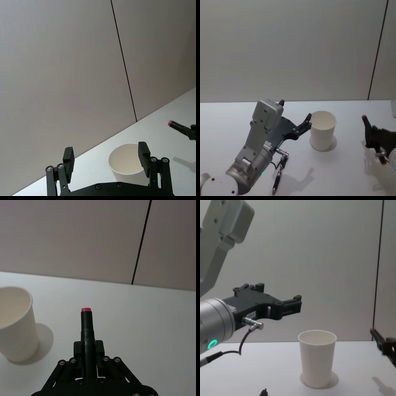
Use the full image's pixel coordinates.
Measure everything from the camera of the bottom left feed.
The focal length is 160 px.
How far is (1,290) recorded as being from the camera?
0.904 feet

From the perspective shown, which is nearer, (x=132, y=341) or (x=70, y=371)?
(x=70, y=371)

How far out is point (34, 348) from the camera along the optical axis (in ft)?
1.04

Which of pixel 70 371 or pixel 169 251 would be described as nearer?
pixel 70 371

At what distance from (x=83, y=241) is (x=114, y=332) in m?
0.26

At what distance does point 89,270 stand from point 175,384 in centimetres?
36.9

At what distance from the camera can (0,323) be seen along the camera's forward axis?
28.9 centimetres

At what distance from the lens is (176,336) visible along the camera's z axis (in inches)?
15.10

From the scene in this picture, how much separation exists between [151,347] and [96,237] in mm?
314

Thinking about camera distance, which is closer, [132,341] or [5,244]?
[132,341]

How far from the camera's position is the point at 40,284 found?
0.47 m

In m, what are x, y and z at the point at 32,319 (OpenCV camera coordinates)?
(-0.117, 0.038, 0.276)

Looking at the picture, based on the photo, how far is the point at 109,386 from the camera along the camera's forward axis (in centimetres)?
11.0

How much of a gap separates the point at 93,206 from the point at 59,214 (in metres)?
0.09

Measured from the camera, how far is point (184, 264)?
0.47m

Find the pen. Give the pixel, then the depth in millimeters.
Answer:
(87, 325), 170 millimeters

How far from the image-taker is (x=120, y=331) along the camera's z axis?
380mm

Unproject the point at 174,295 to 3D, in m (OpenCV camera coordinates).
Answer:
(0.213, -0.006, 0.464)
